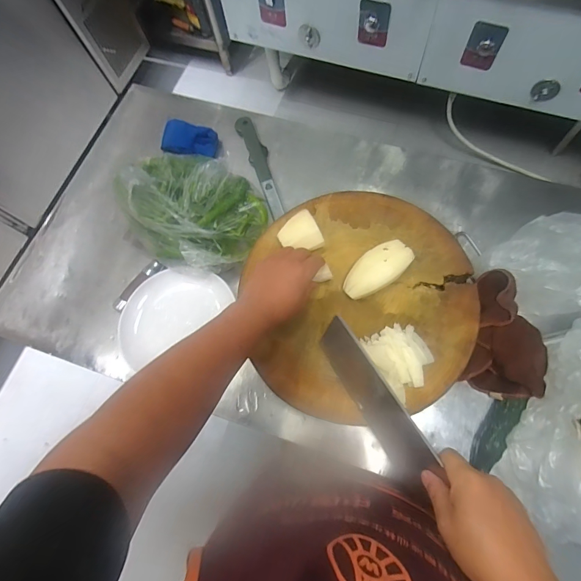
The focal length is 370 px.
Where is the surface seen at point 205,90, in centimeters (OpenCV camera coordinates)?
(-43.8, -105.4, 188.8)

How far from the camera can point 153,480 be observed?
33.8 centimetres

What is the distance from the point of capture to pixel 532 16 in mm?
1005

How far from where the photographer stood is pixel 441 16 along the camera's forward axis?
3.524 feet

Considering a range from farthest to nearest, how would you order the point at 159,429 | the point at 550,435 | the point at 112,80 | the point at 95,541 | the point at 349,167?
the point at 112,80 → the point at 349,167 → the point at 550,435 → the point at 159,429 → the point at 95,541

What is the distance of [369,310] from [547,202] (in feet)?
1.390

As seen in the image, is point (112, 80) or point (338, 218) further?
point (112, 80)

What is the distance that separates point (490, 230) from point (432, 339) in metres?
0.273

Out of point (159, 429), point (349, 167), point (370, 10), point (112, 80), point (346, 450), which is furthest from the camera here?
point (112, 80)

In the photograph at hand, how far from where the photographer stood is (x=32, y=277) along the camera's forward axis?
0.711 meters

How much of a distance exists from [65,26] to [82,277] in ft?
4.264

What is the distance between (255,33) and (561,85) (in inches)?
43.46

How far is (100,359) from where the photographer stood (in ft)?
2.132

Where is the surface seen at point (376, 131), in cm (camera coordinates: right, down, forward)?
(44.7, -82.0, 180.4)

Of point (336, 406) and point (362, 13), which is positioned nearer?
point (336, 406)

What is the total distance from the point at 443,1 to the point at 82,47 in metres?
1.400

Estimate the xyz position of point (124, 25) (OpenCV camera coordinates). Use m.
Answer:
(-0.768, -1.237, 1.690)

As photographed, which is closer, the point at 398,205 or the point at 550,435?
the point at 550,435

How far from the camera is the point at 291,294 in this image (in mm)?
483

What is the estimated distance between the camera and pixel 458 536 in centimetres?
32.9

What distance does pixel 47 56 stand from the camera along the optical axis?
1.429m

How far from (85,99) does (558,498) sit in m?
2.055

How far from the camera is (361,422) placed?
0.504 metres
